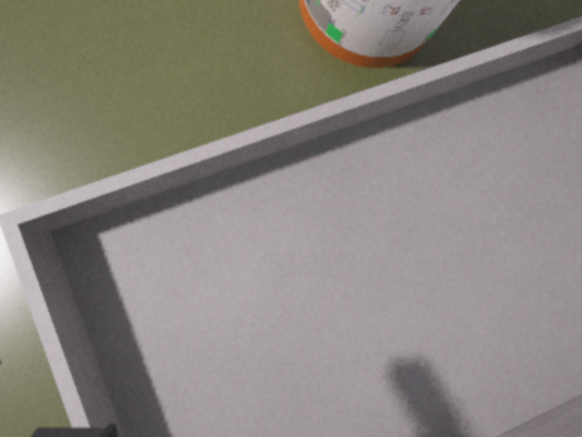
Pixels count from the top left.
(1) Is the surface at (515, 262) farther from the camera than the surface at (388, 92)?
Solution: Yes.
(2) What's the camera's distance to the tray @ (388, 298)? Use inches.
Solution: 11in.
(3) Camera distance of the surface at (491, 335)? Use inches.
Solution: 11in.
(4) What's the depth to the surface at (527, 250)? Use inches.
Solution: 11in.
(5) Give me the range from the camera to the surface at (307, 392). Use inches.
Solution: 11in.
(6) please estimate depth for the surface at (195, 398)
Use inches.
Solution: 11in.
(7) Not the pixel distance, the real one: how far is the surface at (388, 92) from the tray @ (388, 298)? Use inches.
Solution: 4in.
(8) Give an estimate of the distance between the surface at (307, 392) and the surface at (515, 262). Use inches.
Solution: 4in.
